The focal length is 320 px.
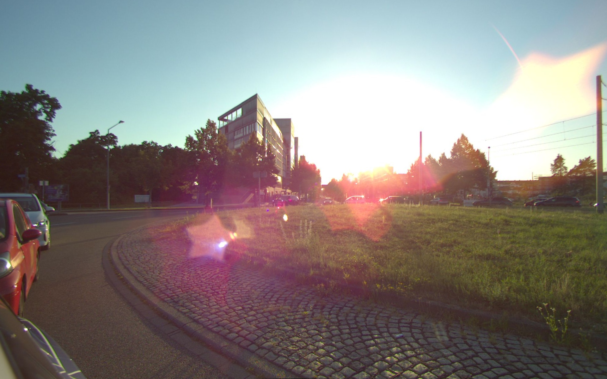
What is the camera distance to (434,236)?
856 centimetres

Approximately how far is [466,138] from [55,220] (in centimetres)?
7215

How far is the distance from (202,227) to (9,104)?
4332 centimetres

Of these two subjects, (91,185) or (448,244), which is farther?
(91,185)

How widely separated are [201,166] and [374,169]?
2982 cm

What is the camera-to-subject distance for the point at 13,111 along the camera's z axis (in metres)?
39.1

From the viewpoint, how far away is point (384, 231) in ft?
31.4

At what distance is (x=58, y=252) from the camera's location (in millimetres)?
8152

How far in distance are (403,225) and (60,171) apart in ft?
200

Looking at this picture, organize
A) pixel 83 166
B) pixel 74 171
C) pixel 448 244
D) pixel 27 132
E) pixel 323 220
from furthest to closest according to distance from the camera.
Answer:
pixel 83 166, pixel 74 171, pixel 27 132, pixel 323 220, pixel 448 244

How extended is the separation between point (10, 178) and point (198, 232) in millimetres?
44339

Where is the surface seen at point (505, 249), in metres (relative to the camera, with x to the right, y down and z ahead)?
(4.07, 1.17, 6.21)

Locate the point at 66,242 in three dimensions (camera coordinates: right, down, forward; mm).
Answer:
(-7544, 1706, 10238)

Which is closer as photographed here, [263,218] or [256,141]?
[263,218]

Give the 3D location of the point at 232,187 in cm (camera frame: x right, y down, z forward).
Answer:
(-1020, -15, 4880)

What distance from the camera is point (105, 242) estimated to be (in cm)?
986

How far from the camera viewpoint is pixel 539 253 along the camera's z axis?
5984 mm

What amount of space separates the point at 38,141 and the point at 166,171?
18.8 m

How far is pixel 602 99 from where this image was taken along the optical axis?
19461 mm

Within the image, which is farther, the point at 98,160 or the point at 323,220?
the point at 98,160

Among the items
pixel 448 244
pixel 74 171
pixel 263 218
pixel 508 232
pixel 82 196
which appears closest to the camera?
pixel 448 244

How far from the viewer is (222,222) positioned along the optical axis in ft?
44.9

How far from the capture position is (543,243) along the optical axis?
7.15 metres
